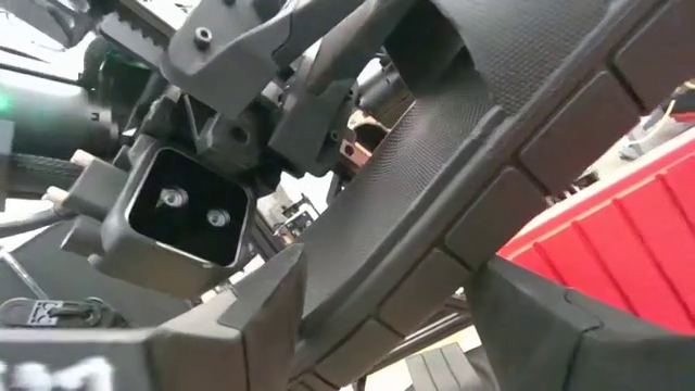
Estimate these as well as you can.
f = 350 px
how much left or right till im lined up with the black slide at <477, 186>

Roughly 1.9 centimeters right for the black slide at <477, 186>.

